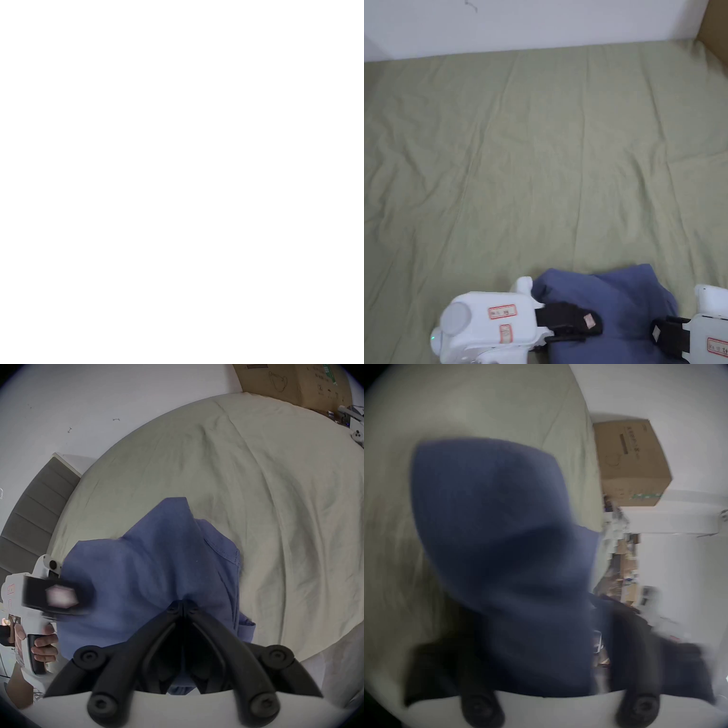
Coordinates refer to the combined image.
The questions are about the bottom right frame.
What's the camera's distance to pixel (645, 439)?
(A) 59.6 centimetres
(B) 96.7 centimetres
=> (A)
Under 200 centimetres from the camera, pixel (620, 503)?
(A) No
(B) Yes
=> (B)
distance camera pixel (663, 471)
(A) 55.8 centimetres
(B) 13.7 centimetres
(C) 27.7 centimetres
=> (A)
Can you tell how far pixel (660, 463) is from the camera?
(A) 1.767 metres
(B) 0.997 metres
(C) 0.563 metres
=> (C)
